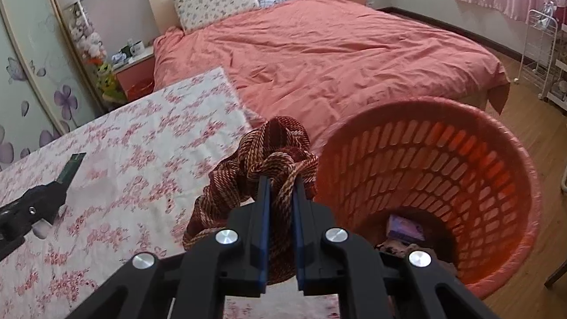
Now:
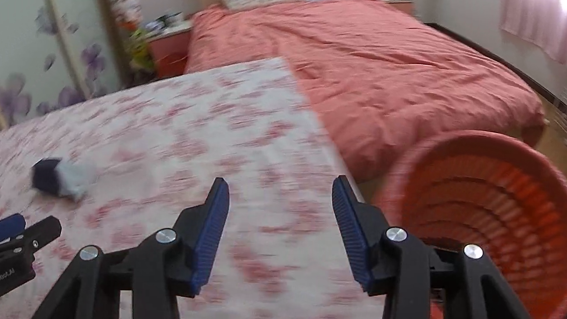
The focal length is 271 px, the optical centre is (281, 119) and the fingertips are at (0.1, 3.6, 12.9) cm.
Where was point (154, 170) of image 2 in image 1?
[117, 180]
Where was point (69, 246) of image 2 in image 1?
[58, 253]
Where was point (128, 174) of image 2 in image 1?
[97, 188]
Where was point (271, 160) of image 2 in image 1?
[206, 155]
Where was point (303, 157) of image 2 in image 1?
[232, 148]
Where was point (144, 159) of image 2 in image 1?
[109, 173]
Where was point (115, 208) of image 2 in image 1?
[89, 216]
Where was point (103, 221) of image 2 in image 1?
[81, 227]
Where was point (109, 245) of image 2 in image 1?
[86, 244]
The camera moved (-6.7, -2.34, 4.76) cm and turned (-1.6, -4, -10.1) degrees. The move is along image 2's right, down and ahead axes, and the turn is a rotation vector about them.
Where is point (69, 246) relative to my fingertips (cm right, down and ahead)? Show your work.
Same point in image 1: (58, 253)
Lens distortion: too large to triangulate
Depth ≈ 19.9 cm
Right of the camera ≈ -22.9 cm
Down from the camera ≈ 13.7 cm
Offset = (right, down, depth) − fingertips = (-22.9, 13.7, 19.9) − (0.1, 3.6, 12.9) = (-23.0, 10.1, 7.0) cm
If I closed now, would that point be between the fingertips? no
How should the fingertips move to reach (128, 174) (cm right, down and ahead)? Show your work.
Same point in image 1: (97, 188)
Lens distortion: noticeable, but triangulation still works here
Without the rotation = (97, 188) rotated by (1.6, 4, 10.1) degrees = (116, 147)
Disparity in y = 147 − 174 = -27 px
Pixels from centre = 147 − 119 = 28 px
Depth = (focal length × move down − pixels from centre × move ahead) ÷ disparity = (271 × (-2.34) − 28 × 4.76) ÷ (-27) = (-634.14 − 133.28) ÷ (-27) = -767.42 ÷ (-27) = 28.4 cm
Right of the camera ≈ -18.5 cm
Down from the camera ≈ 6.6 cm
Offset = (right, down, depth) − fingertips = (-18.5, 6.6, 28.4) − (0.1, 3.6, 12.9) = (-18.6, 3.0, 15.5) cm
If I closed now, would that point be between the fingertips? no
